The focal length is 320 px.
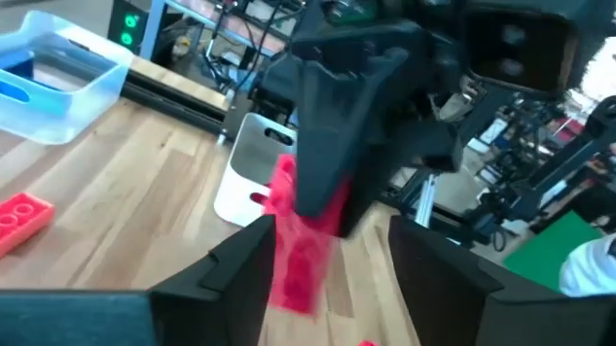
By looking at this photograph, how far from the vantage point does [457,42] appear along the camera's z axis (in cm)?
13.3

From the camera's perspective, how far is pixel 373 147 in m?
0.140

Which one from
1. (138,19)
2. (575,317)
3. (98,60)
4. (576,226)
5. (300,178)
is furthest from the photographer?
(576,226)

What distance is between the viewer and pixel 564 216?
229.8 cm

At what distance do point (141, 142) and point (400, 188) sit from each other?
0.542 meters

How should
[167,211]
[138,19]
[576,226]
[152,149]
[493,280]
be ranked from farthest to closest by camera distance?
[576,226]
[138,19]
[152,149]
[167,211]
[493,280]

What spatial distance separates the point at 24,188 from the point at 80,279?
12.7cm

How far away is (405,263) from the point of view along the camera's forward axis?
9.2cm

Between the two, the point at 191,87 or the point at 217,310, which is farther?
the point at 191,87

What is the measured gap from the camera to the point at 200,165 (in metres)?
0.498

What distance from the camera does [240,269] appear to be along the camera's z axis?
0.220 ft

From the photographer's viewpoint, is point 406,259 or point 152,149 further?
point 152,149

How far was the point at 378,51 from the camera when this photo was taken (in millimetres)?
137

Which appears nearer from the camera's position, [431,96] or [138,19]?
[431,96]

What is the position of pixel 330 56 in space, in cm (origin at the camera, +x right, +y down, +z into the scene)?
(1.0, -5.3, 14.4)

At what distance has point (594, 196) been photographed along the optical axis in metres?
2.450

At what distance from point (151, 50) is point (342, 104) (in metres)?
2.021

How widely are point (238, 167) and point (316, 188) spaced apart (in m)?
0.401

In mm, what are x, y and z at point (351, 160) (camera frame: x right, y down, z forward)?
(19, -5, 135)

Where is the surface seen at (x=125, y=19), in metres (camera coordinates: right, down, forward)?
(-1.067, -0.895, 1.836)

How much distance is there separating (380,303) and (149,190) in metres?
0.354

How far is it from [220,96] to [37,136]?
0.382 meters

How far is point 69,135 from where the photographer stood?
398mm
